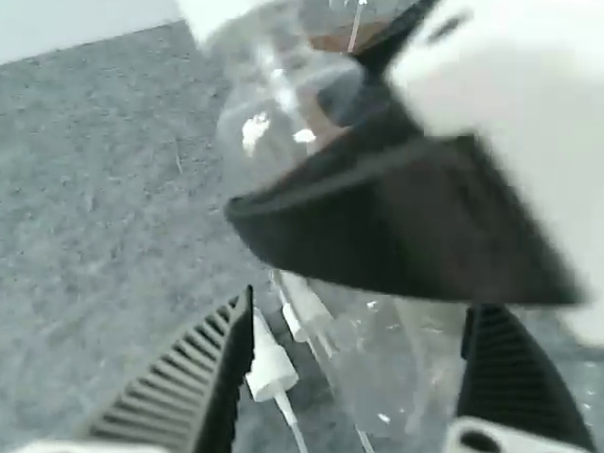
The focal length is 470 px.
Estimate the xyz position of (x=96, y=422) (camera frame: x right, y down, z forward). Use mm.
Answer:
(-34, 33, 80)

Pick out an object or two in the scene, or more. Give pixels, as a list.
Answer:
- clear bottle (390, 370)

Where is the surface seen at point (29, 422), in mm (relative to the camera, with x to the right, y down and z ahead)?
(-116, 84, 203)

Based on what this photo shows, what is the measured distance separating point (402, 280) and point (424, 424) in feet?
0.512

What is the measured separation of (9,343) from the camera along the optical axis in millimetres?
222

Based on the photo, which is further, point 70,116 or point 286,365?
point 70,116

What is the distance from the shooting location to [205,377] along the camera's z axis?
92 millimetres

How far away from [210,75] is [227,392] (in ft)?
0.864

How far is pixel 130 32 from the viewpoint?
0.354 m

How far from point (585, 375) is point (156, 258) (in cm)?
20.6

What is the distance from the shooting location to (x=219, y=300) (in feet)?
0.748

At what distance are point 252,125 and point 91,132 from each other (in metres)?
0.225

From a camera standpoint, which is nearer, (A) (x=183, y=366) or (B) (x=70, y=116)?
(A) (x=183, y=366)

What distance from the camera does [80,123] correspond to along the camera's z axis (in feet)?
0.973

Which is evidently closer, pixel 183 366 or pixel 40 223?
pixel 183 366

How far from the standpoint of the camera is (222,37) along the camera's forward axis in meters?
0.099

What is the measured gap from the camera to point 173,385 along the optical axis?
0.293ft

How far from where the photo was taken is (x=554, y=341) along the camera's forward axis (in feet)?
0.692
